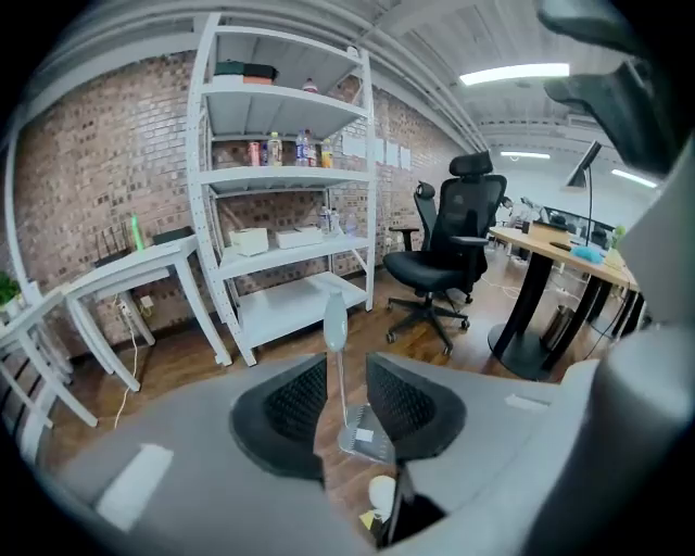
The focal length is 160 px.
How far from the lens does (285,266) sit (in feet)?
4.633

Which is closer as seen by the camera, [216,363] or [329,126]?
[216,363]

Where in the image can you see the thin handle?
(335, 319)

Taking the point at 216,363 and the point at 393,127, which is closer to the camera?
the point at 216,363

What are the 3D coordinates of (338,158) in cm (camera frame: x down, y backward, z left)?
(-111.3, -135.2, 9.1)

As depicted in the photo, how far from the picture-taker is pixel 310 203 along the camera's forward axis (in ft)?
4.450

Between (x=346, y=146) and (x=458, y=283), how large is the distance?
5.096 ft

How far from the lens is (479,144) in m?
2.806

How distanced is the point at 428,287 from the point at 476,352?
2.126 ft

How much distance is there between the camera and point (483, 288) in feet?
5.218

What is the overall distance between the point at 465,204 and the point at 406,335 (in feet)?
3.047

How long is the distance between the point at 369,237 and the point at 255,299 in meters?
0.982

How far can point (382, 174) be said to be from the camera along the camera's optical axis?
67.51 inches

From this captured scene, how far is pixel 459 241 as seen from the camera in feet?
1.899

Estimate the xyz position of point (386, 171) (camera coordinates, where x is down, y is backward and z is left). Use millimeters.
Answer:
(-1245, -1728, -451)

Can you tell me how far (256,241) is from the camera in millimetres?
747

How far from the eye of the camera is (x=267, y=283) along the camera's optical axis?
53.32 inches

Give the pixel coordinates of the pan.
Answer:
[364,436]

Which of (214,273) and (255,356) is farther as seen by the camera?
(255,356)
